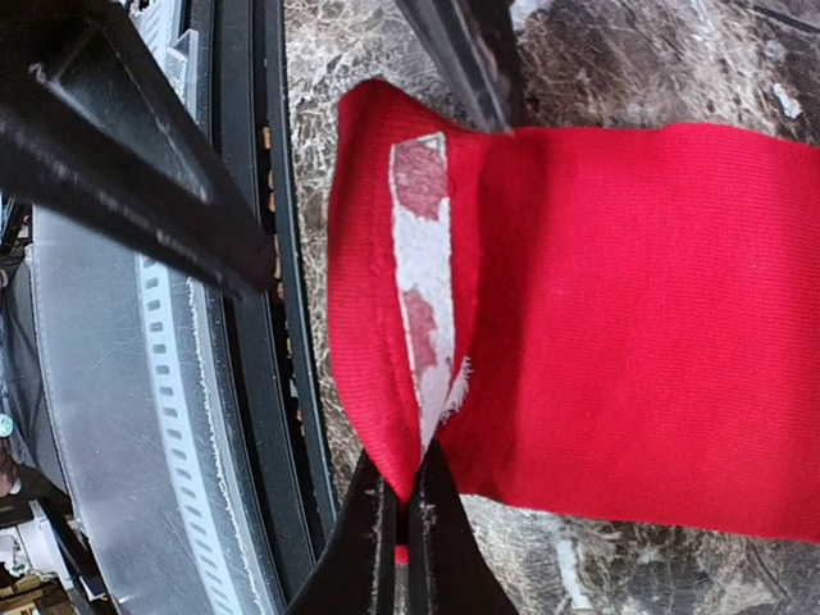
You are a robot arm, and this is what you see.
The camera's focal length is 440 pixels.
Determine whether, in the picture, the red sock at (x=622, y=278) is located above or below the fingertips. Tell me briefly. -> In the picture, the red sock at (x=622, y=278) is above the fingertips.
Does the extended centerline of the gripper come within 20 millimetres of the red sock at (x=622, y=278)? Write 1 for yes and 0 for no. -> 0
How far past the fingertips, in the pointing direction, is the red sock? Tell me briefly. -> It's 15 millimetres.
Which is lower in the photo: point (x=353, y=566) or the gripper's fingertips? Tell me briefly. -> In the photo, point (x=353, y=566) appears lower than the gripper's fingertips.
